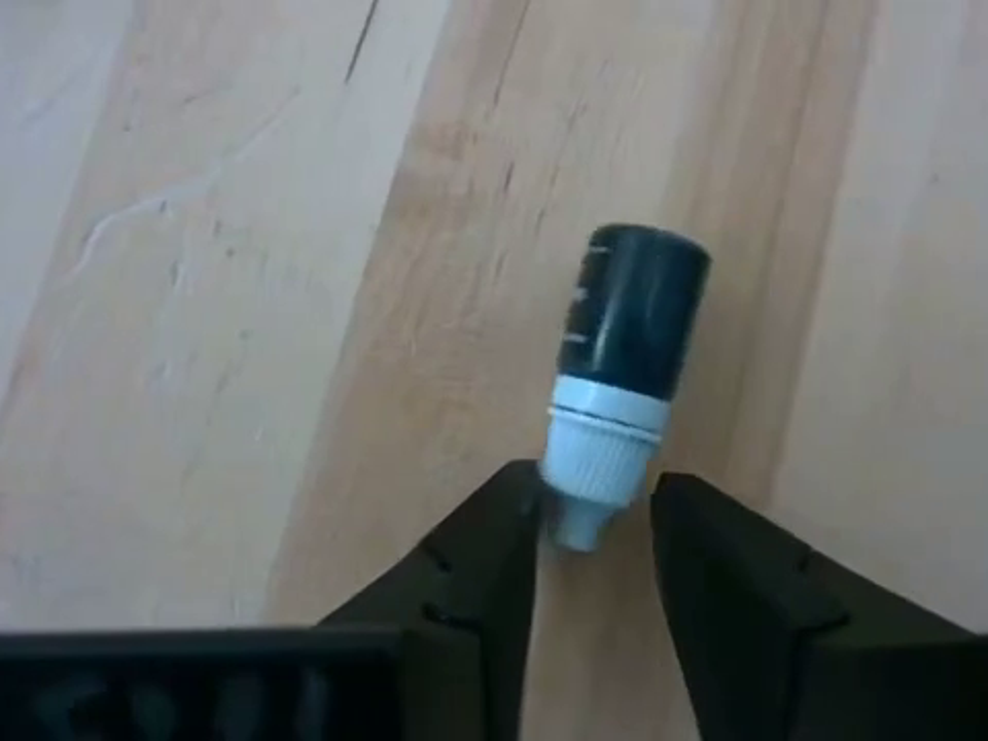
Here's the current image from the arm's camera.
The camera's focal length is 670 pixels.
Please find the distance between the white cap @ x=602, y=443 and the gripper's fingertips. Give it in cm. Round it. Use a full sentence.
Measured from the fingertips, the white cap @ x=602, y=443 is 2cm away.
